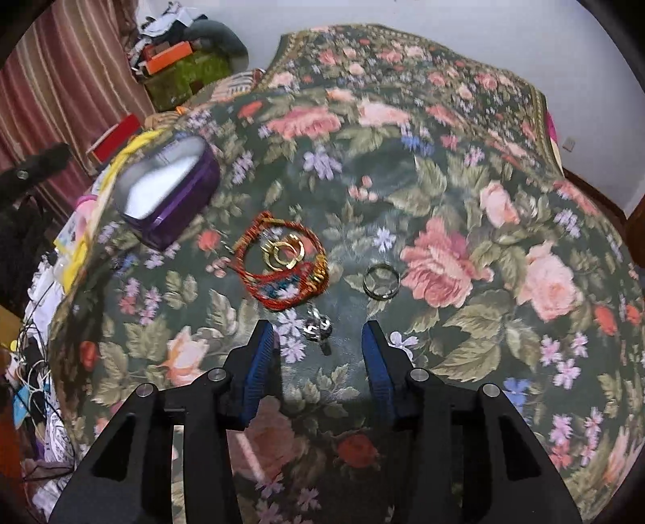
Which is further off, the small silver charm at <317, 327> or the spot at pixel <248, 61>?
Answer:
The spot at pixel <248, 61>.
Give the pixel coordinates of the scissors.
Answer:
Can't see any scissors.
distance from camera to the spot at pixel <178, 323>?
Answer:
132 millimeters.
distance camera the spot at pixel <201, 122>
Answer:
247 millimeters.
